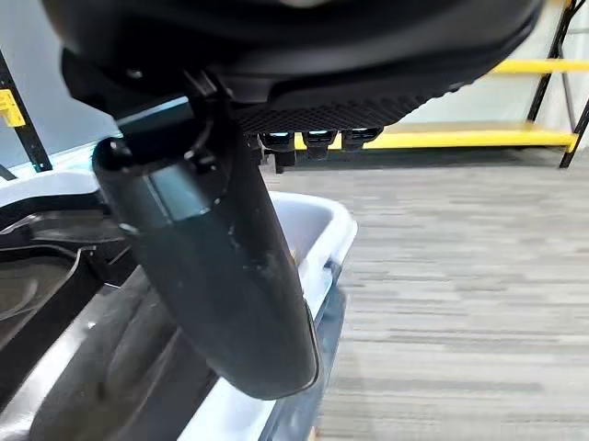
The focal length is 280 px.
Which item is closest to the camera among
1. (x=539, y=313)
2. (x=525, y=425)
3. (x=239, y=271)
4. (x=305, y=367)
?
(x=239, y=271)

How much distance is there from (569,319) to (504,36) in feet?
3.507

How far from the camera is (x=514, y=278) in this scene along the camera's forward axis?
90.9 centimetres

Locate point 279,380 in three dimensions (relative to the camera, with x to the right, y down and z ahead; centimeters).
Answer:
(-0.4, 4.7, 8.6)

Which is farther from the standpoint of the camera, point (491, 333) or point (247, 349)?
point (491, 333)

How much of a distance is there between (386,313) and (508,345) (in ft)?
0.984

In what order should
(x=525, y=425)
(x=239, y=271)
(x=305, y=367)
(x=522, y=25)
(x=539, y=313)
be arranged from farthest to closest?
(x=539, y=313), (x=525, y=425), (x=305, y=367), (x=239, y=271), (x=522, y=25)

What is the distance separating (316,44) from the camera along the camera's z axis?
0.150ft

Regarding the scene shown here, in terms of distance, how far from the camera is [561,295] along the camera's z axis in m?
0.838

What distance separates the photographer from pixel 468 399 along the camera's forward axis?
602 millimetres

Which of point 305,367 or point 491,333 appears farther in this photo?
point 491,333

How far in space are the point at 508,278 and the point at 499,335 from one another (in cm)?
26.6

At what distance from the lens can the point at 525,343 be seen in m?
0.710

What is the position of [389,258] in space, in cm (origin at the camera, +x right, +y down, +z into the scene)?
(35.6, 11.1, 101.3)

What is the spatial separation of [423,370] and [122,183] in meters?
0.782

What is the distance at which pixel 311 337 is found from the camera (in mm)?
94

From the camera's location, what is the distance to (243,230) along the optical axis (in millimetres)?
62

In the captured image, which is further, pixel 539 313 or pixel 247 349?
pixel 539 313

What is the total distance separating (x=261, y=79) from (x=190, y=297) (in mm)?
50

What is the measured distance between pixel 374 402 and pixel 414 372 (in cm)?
13.2

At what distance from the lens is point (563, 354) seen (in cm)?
67.8

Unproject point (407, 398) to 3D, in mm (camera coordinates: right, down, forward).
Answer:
(252, 374, 608)

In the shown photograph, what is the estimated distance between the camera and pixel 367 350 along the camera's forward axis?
710mm
